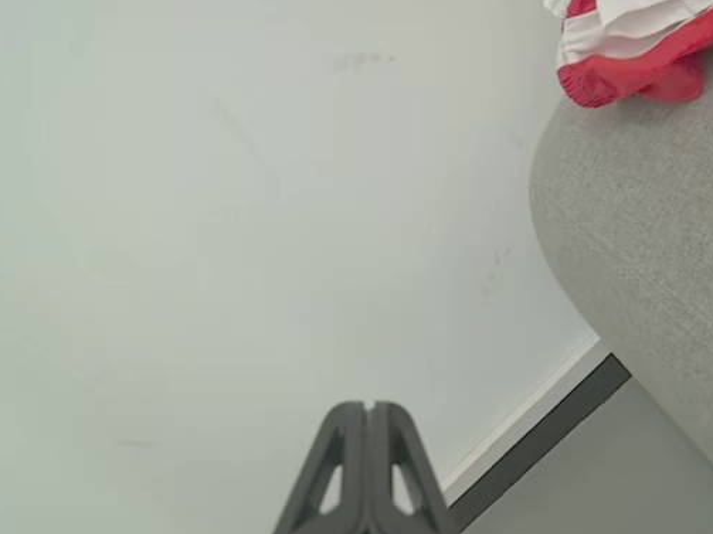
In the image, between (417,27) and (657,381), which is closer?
(657,381)

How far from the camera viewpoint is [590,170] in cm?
39.8

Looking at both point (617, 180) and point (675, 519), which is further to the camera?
point (675, 519)

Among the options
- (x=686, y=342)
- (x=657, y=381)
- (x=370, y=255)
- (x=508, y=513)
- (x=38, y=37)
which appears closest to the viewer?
(x=686, y=342)

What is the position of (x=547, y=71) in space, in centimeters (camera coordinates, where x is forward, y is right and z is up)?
(61.9, 16.0, 16.4)

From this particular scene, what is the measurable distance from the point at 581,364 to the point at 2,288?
0.565 meters

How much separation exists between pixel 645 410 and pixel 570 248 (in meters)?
0.373

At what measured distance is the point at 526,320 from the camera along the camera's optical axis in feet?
2.300

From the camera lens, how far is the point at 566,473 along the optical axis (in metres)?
0.744

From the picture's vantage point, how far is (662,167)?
0.334 metres

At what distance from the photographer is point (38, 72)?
1.900ft

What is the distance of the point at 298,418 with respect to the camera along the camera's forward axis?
709mm

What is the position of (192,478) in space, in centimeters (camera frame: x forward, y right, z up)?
(72.0, -17.8, -22.3)

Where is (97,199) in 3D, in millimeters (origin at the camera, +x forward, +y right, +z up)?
(616, -223, 56)

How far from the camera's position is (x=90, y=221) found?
62.2 centimetres

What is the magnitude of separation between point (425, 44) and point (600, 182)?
0.878 feet

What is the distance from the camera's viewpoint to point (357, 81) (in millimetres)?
606

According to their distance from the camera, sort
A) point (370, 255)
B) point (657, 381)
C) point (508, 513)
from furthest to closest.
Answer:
point (508, 513) → point (370, 255) → point (657, 381)

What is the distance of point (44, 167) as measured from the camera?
23.73 inches

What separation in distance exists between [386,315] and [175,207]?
216 millimetres

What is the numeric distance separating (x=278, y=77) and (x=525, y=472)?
1.595 ft

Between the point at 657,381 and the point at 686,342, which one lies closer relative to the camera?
the point at 686,342

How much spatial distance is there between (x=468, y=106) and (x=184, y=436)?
1.376 feet
